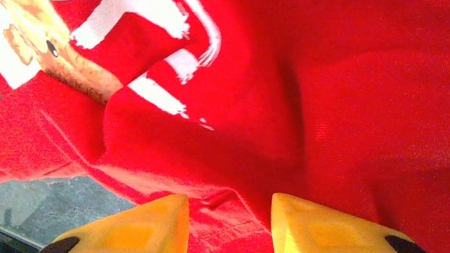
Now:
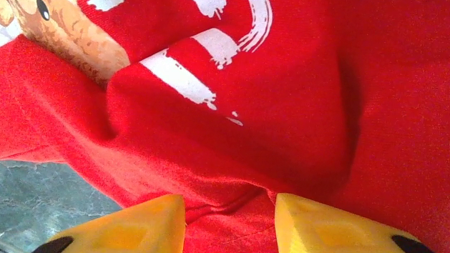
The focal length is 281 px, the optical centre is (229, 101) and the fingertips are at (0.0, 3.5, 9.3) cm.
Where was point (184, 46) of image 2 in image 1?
[158, 67]
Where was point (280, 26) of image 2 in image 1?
[228, 41]
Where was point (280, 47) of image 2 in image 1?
[230, 59]
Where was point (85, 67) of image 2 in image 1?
[92, 92]
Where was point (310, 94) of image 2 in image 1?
[258, 97]
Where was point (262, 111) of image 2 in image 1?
[224, 115]
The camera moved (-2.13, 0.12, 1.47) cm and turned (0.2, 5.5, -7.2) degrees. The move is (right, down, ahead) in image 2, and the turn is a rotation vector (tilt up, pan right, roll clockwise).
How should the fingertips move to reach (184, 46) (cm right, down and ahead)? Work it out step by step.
In image 1: (158, 67)
Lens distortion: small
Corrected for the turn = (158, 67) rotated by (-0.2, -5.5, 7.2) degrees = (134, 56)
Disparity in x = 134 − 184 = -50 px
Pixels from centre = 134 − 229 = -95 px
Depth = (focal length × move right − pixels from centre × move ahead) / disparity = (281 × (-2.13) − (-95) × 1.47) / (-50) = (-598.53 − (-139.65)) / (-50) = -458.88 / (-50) = 9.2 cm
Right of the camera = (x − centre x) × depth / focal length = (184 − 229) × 9.2 / 281 = -1.5 cm
Down from the camera = (y − centre y) × depth / focal length = (46 − 101) × 9.2 / 281 = -1.8 cm
Offset = (right, down, depth) − fingertips = (-1.5, -1.8, 9.2) − (0.0, 3.5, 9.3) = (-1.5, -5.3, -0.1) cm
Between the fingers? no
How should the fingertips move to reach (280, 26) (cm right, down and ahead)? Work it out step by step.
In image 1: (228, 41)
Lens distortion: small
Corrected for the turn = (228, 41) rotated by (-0.2, -5.5, 7.2) degrees = (209, 40)
Disparity in x = 209 − 280 = -71 px
Pixels from centre = 209 − 229 = -20 px
Depth = (focal length × move right − pixels from centre × move ahead) / disparity = (281 × (-2.13) − (-20) × 1.47) / (-71) = (-598.53 − (-29.4)) / (-71) = -569.13 / (-71) = 8.0 cm
Right of the camera = (x − centre x) × depth / focal length = (280 − 229) × 8.0 / 281 = 1.5 cm
Down from the camera = (y − centre y) × depth / focal length = (26 − 101) × 8.0 / 281 = -2.1 cm
Offset = (right, down, depth) − fingertips = (1.5, -2.1, 8.0) − (0.0, 3.5, 9.3) = (1.5, -5.6, -1.3) cm
Between the fingers? no
